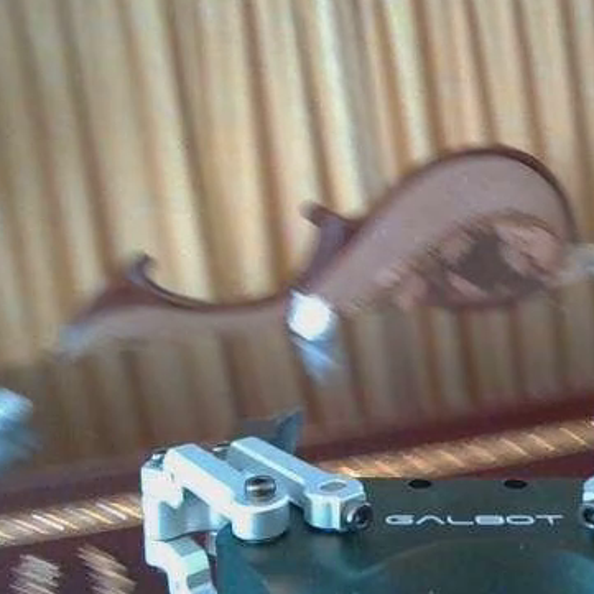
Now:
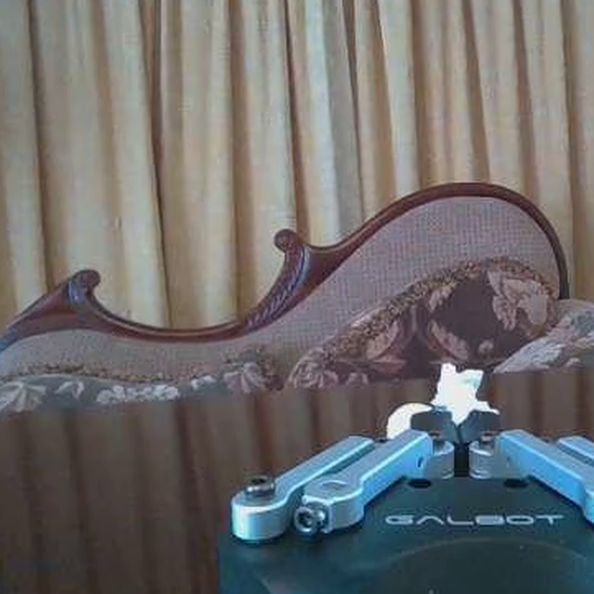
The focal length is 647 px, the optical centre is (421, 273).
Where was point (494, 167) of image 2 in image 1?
[502, 128]
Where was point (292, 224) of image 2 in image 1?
[320, 199]
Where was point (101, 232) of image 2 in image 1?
[148, 222]
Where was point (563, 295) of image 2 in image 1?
[571, 239]
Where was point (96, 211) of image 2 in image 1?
[142, 203]
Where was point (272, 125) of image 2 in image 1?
[293, 110]
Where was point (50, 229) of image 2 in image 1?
[103, 223]
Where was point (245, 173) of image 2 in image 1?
[273, 156]
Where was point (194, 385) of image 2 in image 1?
hidden
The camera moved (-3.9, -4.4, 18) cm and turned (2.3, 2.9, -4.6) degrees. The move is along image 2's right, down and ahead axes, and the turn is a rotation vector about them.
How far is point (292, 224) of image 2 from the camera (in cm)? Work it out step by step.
Same point in image 1: (320, 199)
Lens distortion: small
With the camera's turn undone = (320, 199) rotated by (-2.3, -2.9, 4.6) degrees = (292, 215)
Parallax in y = 215 - 224 = -9 px, too small to triangulate
Depth ≈ 233.2 cm
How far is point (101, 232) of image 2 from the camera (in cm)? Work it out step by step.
Same point in image 1: (148, 222)
Lens distortion: small
With the camera's turn undone = (148, 222) rotated by (-2.3, -2.9, 4.6) degrees = (114, 224)
Parallax in x = 114 - 101 = 13 px
Pixels from centre = 114 - 421 = -307 px
Depth = (focal length · move right - pixels from centre · move ahead) / parallax = (647 · (-3.9) - (-307) · 18) / 13 = (-2523.3 - (-5526)) / 13 = 3002.7 / 13 = 231.0 cm
